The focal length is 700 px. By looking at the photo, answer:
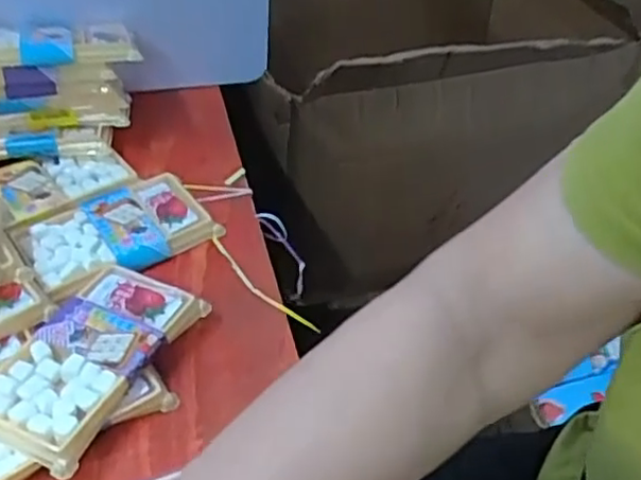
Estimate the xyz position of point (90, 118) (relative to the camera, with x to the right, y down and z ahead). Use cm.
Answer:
(-18.9, -10.0, 58.2)

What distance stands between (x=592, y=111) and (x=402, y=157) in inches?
10.64

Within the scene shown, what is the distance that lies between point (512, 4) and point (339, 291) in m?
0.57

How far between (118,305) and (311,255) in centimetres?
47.6

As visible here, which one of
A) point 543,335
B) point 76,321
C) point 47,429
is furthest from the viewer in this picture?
point 76,321

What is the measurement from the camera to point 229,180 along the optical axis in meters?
0.58

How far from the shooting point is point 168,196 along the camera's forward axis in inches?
21.42

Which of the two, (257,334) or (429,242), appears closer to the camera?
(257,334)

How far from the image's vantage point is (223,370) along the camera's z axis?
446 millimetres

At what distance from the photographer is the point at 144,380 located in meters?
0.42

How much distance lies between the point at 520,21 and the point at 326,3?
35.1 centimetres

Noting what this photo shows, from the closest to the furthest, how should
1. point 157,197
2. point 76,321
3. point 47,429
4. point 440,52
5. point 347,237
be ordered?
point 47,429 < point 76,321 < point 157,197 < point 440,52 < point 347,237

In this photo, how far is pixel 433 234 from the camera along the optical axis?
3.086 feet

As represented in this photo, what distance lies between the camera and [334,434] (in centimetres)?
28.6

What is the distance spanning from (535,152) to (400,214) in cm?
19.3

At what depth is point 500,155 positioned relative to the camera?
2.914ft

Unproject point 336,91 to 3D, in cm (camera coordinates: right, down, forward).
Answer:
(1.8, -15.9, 74.9)

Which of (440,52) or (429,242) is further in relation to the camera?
(429,242)

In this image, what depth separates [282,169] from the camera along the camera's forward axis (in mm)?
797

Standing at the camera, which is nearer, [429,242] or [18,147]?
[18,147]

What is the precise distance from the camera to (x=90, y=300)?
449 millimetres

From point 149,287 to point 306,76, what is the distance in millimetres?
807

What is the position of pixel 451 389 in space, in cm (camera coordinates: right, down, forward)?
(5.8, 6.7, 30.8)
